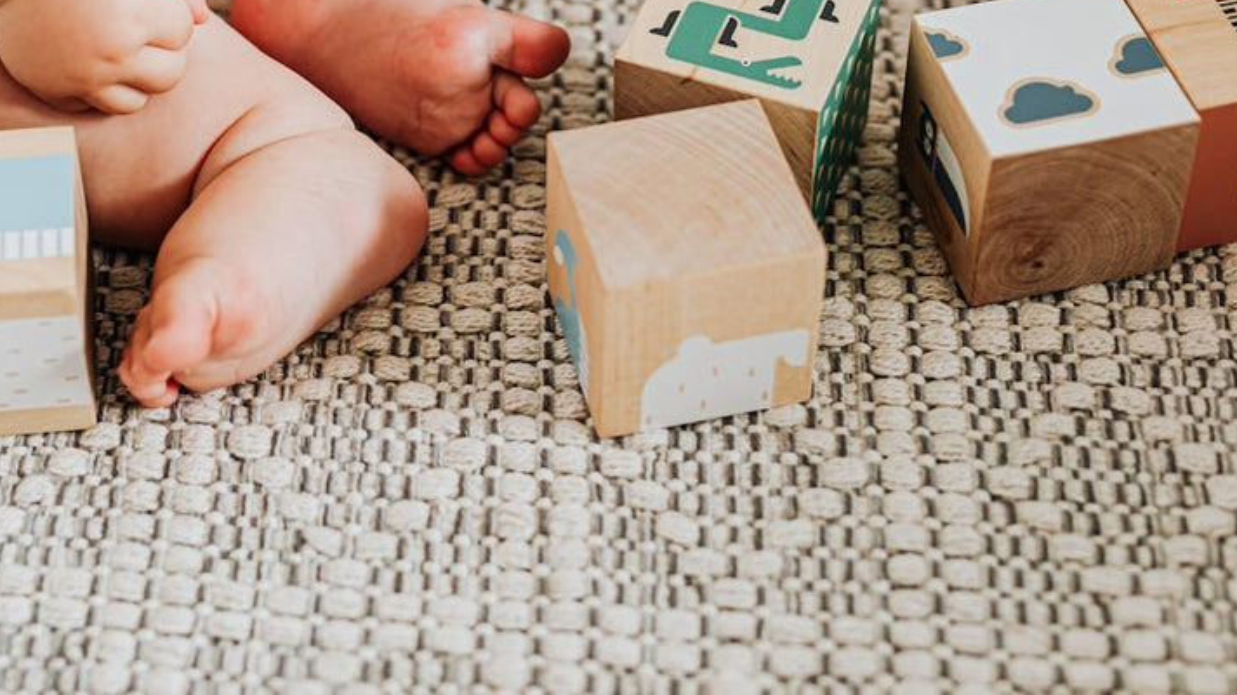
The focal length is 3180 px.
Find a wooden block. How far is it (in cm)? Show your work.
Position in the image: (681, 266)
Edge pixels: (652, 119), (713, 416)
Size in the image = √((713 - 652)² + (416 - 119)²) = 303 px
Real size ≈ 8.1 cm
Distance = focal length · real size / size in the image = 3180 · 8.1 / 303 = 85.0 cm
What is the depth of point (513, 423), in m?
0.876
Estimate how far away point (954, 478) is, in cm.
85.4
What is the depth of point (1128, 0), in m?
0.889
